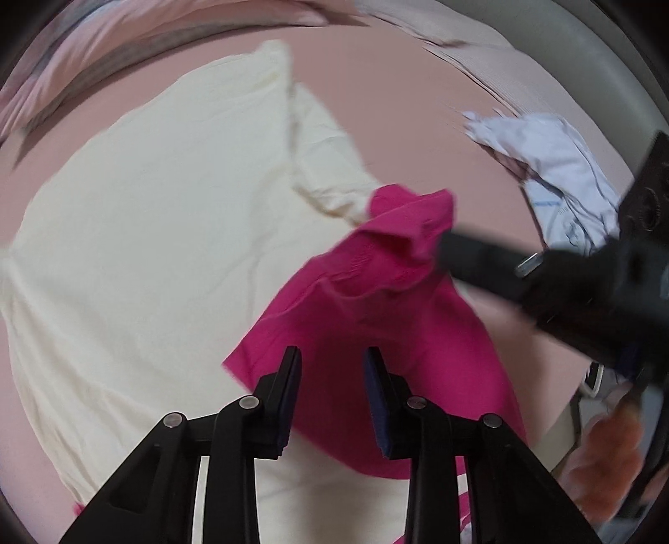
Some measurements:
Measured from the camera, the point at x=274, y=504 is 5.5 inches away.
Seen from the camera, the point at x=321, y=432 lies at a depth of 6.1 inches.
The estimated depth of the point at x=380, y=168 from the camera is 9.2 inches.
The point at x=191, y=260 lies at roughly 7.2 inches from the camera.
Measured from the camera, the farther of the point at x=260, y=404 and the point at x=173, y=118 is the point at x=173, y=118.
